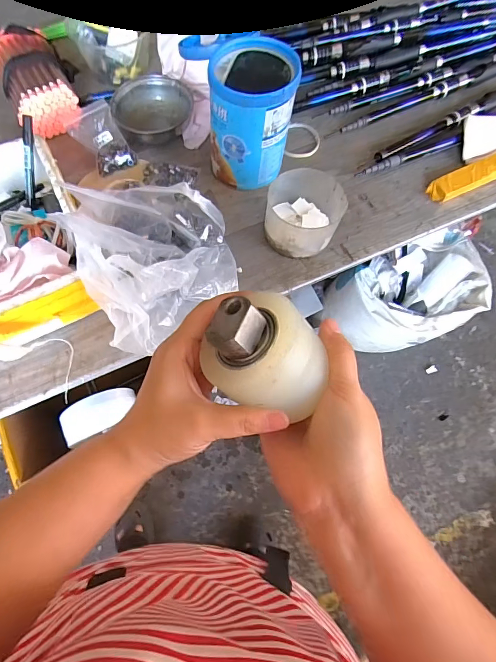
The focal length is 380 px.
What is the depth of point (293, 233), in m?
0.56
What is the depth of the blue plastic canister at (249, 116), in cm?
60.8
